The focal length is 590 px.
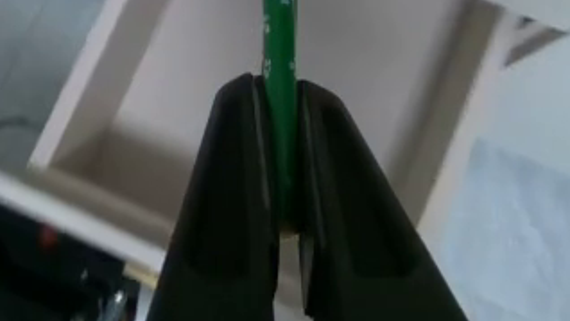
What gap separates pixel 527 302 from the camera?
101.2cm

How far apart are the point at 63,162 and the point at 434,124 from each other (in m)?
0.36

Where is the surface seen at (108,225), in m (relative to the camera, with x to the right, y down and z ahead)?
(-0.142, 0.052, 0.467)

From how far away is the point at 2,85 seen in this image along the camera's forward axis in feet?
3.20

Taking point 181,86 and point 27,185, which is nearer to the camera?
point 27,185

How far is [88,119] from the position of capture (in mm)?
549

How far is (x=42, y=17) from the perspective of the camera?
3.189 ft

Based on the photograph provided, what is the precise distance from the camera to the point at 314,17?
0.66 metres

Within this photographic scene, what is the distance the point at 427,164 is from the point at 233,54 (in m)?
0.24

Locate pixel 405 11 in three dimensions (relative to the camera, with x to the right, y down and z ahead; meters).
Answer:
(0.134, -0.167, 0.660)

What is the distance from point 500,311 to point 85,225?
0.77 m

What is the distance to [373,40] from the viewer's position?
2.158 ft

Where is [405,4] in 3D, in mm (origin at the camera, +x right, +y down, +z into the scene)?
(134, -175, 659)

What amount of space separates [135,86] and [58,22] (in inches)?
16.75

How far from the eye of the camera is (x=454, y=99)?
22.61 inches

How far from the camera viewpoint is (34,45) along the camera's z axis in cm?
97.3

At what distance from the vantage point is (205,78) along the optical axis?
65.0 cm

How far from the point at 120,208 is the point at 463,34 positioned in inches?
15.75

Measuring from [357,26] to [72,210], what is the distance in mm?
371
